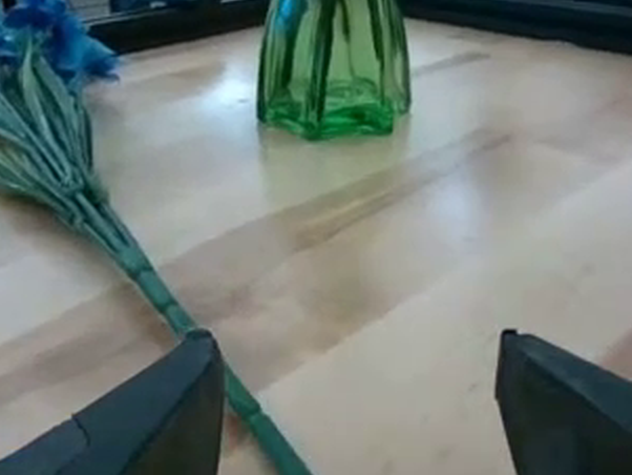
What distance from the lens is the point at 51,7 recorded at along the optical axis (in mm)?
278

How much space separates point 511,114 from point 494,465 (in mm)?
192

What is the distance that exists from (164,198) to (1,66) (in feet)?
0.332

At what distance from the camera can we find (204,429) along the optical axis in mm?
91

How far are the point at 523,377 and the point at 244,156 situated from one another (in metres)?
0.165

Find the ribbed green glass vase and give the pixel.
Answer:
[336, 13]

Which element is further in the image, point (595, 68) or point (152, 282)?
point (595, 68)

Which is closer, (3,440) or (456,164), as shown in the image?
(3,440)

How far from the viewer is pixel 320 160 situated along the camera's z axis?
0.239 m

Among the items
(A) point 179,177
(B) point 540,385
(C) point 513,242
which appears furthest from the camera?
(A) point 179,177

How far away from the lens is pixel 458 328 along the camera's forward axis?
0.153m

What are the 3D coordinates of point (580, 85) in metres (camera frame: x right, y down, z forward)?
(0.121, -0.070, 0.313)

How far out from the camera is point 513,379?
10.0cm

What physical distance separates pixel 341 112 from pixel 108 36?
18.6 cm

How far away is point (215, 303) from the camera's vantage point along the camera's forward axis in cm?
16.2

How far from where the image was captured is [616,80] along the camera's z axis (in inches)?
12.54

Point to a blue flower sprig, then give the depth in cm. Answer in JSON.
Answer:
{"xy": [26, 110], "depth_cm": 23.5}

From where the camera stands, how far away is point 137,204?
210 millimetres

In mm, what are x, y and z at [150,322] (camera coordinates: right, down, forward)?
(-38, 20, 156)
